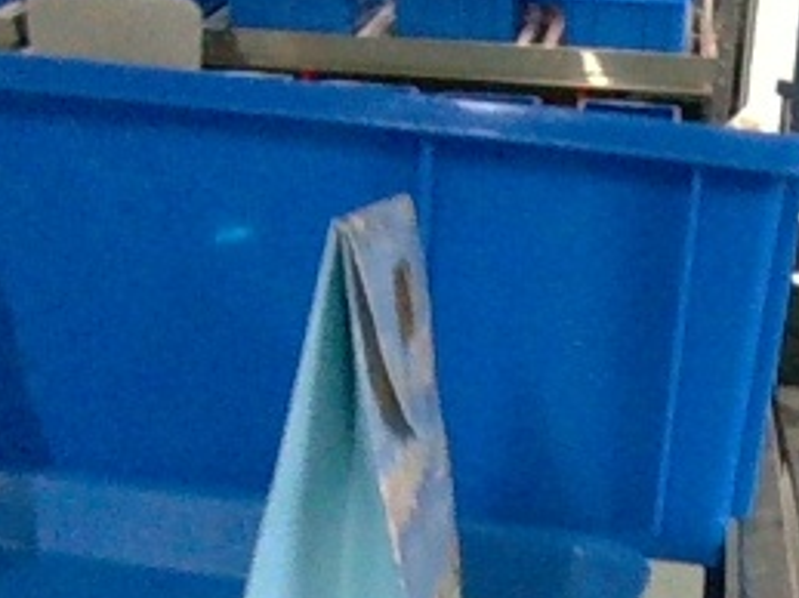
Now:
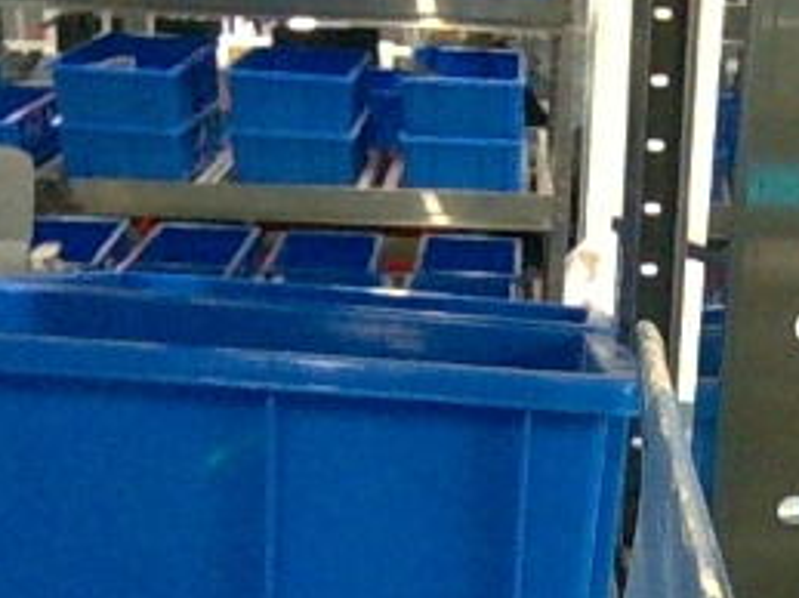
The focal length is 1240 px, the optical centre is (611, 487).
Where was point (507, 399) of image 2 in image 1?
[676, 151]
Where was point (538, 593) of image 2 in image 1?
[697, 368]
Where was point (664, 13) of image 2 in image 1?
out of view
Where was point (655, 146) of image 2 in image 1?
out of view
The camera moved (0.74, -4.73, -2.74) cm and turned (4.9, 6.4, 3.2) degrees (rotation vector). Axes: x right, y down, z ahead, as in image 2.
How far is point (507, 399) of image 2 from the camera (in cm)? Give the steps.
Same point in image 1: (676, 151)
Lens distortion: small
Without the rotation = (676, 151) rotated by (-4.9, -6.4, -3.2) degrees = (522, 263)
Disparity in y = 263 - 399 = -136 px
Pixels from centre = 263 - 487 = -224 px
Depth = (focal length × move down - pixels from centre × move ahead) / disparity = (1240 × (-4.73) - (-224) × (-2.74)) / (-136) = (-5865.2 - 613.76) / (-136) = -6478.96 / (-136) = 47.6 cm
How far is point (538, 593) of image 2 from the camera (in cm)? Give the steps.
Same point in image 1: (697, 368)
Lens distortion: small
Without the rotation = (697, 368) rotated by (-4.9, -6.4, -3.2) degrees = (554, 474)
Disparity in y = 474 - 593 = -119 px
Pixels from centre = 474 - 487 = -13 px
Depth = (focal length × move down - pixels from centre × move ahead) / disparity = (1240 × (-4.73) - (-13) × (-2.74)) / (-119) = (-5865.2 - 35.62) / (-119) = -5900.82 / (-119) = 49.6 cm
